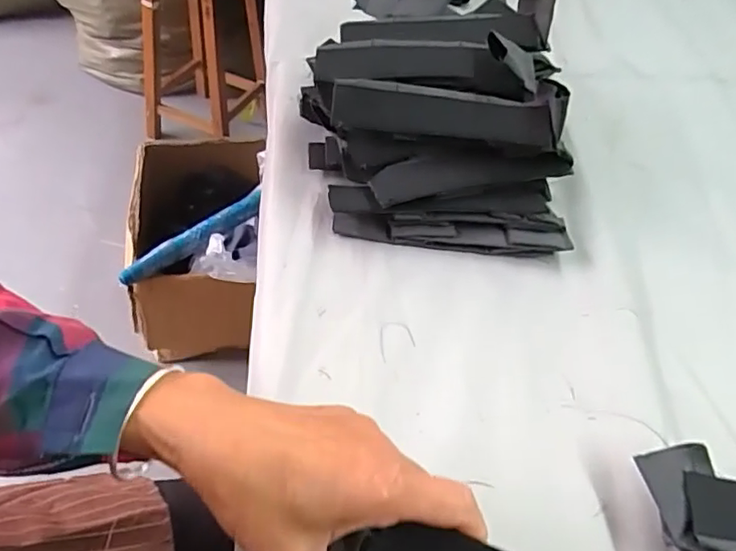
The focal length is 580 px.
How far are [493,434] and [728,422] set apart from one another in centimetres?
17.0

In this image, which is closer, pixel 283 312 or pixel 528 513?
pixel 528 513

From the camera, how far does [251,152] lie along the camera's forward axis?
4.204 feet

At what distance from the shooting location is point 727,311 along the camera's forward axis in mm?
485

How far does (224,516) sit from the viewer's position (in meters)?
0.252

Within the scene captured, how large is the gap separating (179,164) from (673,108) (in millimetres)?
999

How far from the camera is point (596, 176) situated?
594mm

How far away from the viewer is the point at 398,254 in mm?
485

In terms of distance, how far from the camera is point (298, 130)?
574mm

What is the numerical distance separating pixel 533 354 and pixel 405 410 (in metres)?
0.110

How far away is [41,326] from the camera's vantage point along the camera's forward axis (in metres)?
0.277

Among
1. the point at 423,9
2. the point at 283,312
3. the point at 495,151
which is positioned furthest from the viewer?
the point at 423,9

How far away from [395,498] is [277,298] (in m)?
0.225

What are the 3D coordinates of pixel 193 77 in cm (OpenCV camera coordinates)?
(-54.1, -61.4, 174.0)

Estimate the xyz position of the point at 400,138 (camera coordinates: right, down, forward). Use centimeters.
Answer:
(2.7, -11.7, 48.9)

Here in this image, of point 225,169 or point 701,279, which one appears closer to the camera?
point 701,279

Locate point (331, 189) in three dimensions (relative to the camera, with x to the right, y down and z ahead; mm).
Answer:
(-32, -76, 500)

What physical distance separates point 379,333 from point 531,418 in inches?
4.63

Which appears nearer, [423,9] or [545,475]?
[545,475]

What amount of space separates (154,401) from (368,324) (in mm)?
197

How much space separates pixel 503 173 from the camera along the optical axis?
0.508 m

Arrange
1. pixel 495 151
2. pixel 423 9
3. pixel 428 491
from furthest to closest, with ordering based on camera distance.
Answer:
pixel 423 9
pixel 495 151
pixel 428 491

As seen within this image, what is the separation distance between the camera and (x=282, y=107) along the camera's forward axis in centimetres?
60.7
